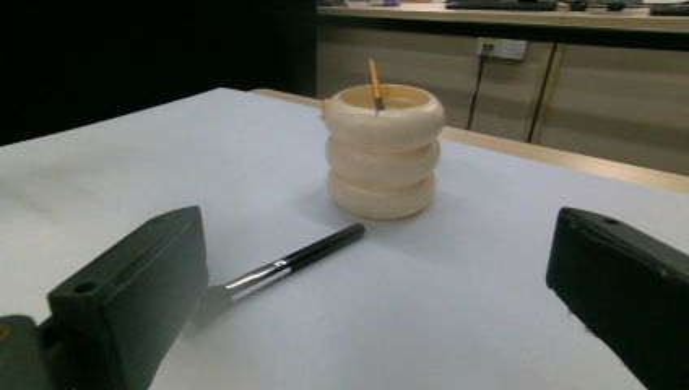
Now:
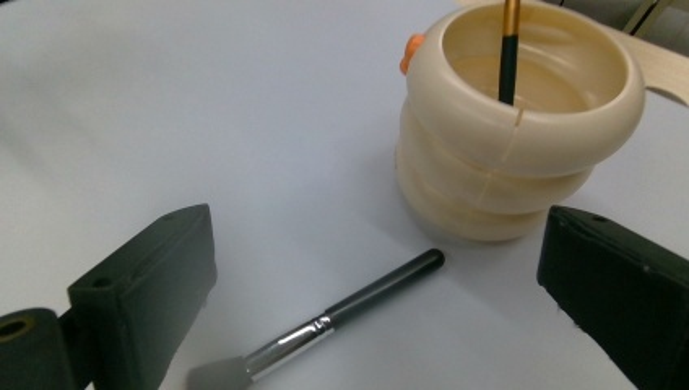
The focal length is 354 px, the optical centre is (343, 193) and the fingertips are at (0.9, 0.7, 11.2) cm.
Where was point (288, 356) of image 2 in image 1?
[258, 283]
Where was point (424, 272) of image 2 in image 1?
[353, 237]
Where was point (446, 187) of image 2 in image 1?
[355, 175]
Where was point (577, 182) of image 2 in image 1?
[432, 154]
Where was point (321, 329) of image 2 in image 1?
[281, 267]
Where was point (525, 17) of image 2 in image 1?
[386, 93]
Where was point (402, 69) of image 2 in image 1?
[321, 118]
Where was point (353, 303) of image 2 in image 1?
[302, 253]
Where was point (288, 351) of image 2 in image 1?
[258, 280]
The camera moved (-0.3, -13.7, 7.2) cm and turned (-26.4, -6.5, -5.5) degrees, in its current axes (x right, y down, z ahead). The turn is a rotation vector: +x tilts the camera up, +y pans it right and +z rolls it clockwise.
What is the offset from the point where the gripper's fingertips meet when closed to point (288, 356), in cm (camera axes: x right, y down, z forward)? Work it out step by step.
Match in image 1: (258, 283)
Lens distortion: small
Corrected for the turn = (258, 283) rotated by (26.4, 6.5, 5.5) degrees = (300, 110)
Disparity in y = 110 - 356 = -246 px
Pixels from centre = 110 - 193 = -83 px
Depth = (focal length * move down - pixels from centre * move ahead) / disparity = (354 * (-13.7) - (-83) * 7.2) / (-246) = (-4849.8 - (-597.6)) / (-246) = -4252.2 / (-246) = 17.3 cm
Right of the camera = (x - centre x) * depth / focal length = (288 - 343) * 17.3 / 354 = -2.7 cm
Down from the camera = (y - centre y) * depth / focal length = (356 - 193) * 17.3 / 354 = 8.0 cm
From the fingertips = (right, down, depth) - fingertips = (-2.7, 8.0, 17.3) - (0.9, 0.7, 11.2) = (-3.6, 7.3, 6.1) cm
Between the fingers? no
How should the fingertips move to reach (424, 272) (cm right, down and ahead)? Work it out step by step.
Match in image 1: (353, 237)
Lens distortion: small
Corrected for the turn = (353, 237) rotated by (26.4, 6.5, 5.5) degrees = (399, 72)
Disparity in y = 72 - 272 = -200 px
Pixels from centre = 72 - 193 = -121 px
Depth = (focal length * move down - pixels from centre * move ahead) / disparity = (354 * (-13.7) - (-121) * 7.2) / (-200) = (-4849.8 - (-871.2)) / (-200) = -3978.6 / (-200) = 19.9 cm
Right of the camera = (x - centre x) * depth / focal length = (424 - 343) * 19.9 / 354 = 4.6 cm
Down from the camera = (y - centre y) * depth / focal length = (272 - 193) * 19.9 / 354 = 4.4 cm
From the fingertips = (right, down, depth) - fingertips = (4.6, 4.4, 19.9) - (0.9, 0.7, 11.2) = (3.7, 3.7, 8.7) cm
Between the fingers? no
